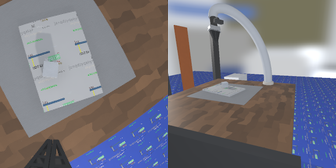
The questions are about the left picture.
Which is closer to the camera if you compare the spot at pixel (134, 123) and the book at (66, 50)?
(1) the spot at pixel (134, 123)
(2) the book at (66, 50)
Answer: 2
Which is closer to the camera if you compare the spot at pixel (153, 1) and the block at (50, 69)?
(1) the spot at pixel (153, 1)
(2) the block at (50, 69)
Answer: 2
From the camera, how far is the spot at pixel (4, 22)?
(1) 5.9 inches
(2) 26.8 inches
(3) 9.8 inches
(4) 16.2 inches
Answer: 4
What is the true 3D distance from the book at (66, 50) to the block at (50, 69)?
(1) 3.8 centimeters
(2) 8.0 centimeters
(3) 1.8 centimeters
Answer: 2
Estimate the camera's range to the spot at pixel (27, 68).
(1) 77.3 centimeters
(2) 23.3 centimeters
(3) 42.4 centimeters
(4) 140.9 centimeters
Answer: 3
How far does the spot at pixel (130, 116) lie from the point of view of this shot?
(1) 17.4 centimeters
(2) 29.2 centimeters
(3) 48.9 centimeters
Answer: 3
